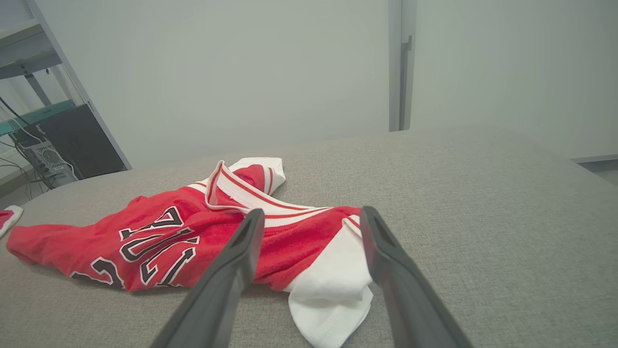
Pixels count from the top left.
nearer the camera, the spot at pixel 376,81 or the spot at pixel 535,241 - The spot at pixel 535,241
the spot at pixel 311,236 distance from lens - 18.6cm
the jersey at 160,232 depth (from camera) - 22.0cm
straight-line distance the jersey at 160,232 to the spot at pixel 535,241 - 33.7cm
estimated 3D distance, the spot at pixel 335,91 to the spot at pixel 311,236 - 61.7cm
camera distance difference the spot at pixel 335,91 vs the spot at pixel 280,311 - 51.5cm
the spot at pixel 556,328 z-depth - 14.7cm
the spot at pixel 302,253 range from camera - 17.5cm
